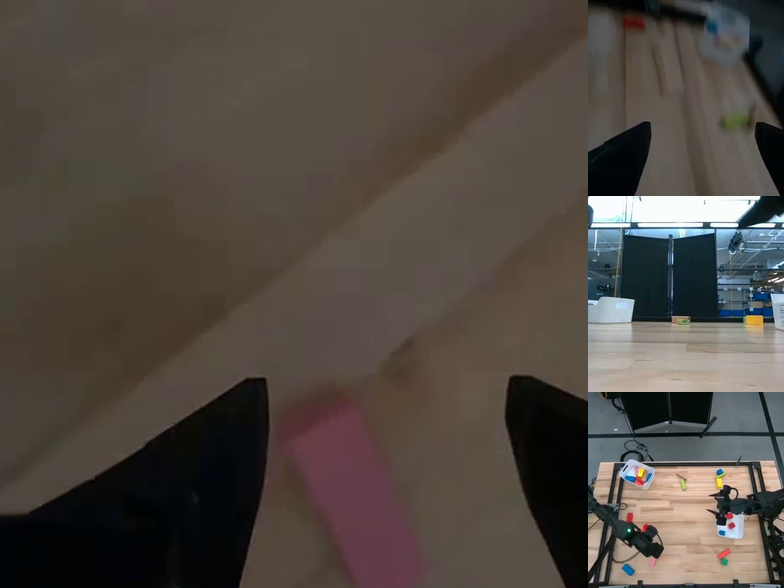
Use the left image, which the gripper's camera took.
How much higher or lower than the tool line is the pink block seen at 352,500, as seen by the wrist camera? A rough figure will do. Answer in a sentence. In the wrist camera image, the vertical offset of the pink block seen at 352,500 from the gripper's pointing line is 83 millimetres down.
Quick check: fingertips to the pink block seen at 352,500, along the approach axis, how far? A rough figure will do. Answer in a sentence. In the pointing direction, the distance still to close between the jaws and the pink block seen at 352,500 is 68 millimetres.
In which direction and by how much should the end effector translate sideways to align with the pink block seen at 352,500? A rough figure will do. Answer in a sentence. The horizontal offset in the image from the tool tip to the pink block seen at 352,500 is 5 millimetres left.
